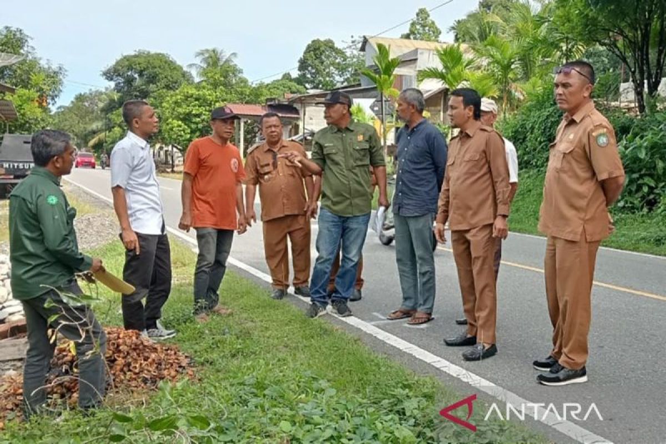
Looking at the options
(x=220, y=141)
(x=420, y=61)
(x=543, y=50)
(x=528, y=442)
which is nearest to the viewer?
(x=528, y=442)

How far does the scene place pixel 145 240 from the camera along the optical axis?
16.3 ft

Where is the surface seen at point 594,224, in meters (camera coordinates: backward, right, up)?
(-4.06, 1.62, -0.02)

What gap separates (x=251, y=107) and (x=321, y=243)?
106 ft

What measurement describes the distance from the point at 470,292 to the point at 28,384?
3.10m

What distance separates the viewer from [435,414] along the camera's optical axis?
3.32m

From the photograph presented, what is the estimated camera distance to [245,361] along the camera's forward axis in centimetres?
452

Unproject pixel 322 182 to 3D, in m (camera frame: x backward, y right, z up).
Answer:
(-6.11, -0.10, 0.36)

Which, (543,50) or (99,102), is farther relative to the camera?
(99,102)

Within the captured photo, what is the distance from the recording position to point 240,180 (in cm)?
626

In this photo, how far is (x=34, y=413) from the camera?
3.74 meters

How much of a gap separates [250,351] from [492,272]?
185cm

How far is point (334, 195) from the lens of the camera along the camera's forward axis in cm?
595

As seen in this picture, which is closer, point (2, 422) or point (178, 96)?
point (2, 422)

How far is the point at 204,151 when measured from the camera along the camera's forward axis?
19.0 ft

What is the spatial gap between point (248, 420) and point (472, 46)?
1938 centimetres

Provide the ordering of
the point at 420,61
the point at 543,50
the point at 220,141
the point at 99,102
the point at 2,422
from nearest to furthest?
the point at 2,422, the point at 220,141, the point at 543,50, the point at 420,61, the point at 99,102

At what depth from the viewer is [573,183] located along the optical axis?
13.3 ft

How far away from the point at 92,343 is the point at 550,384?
111 inches

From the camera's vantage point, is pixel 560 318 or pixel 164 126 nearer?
pixel 560 318

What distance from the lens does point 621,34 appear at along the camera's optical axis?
14867mm

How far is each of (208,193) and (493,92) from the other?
599 inches

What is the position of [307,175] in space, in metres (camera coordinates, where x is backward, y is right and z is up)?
(-6.47, -0.25, 0.46)
